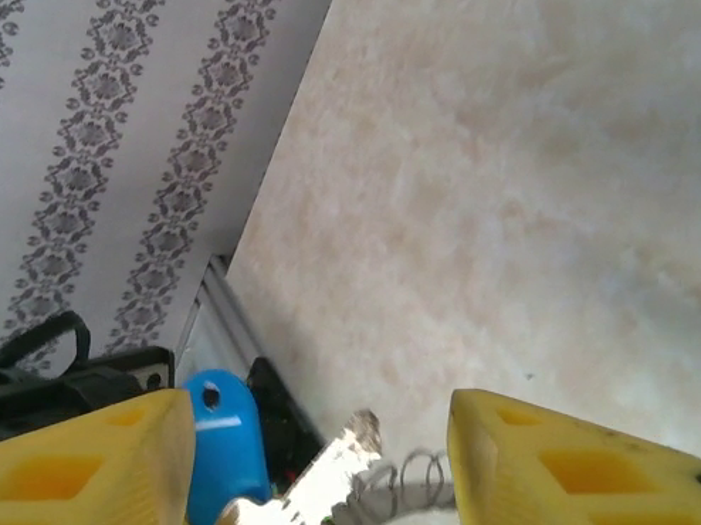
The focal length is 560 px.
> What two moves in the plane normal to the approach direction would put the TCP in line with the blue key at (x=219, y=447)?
2.2 cm left, 2.7 cm down
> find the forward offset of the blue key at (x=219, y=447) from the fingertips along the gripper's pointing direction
~1.7 cm
